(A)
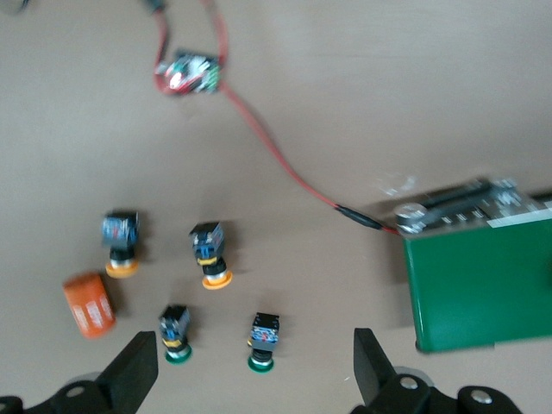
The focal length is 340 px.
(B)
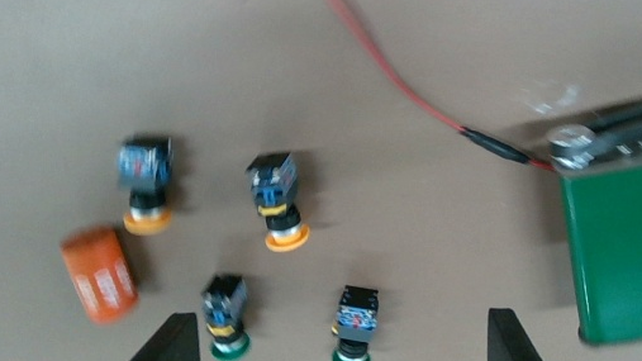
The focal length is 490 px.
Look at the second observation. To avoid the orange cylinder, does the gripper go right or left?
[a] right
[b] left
a
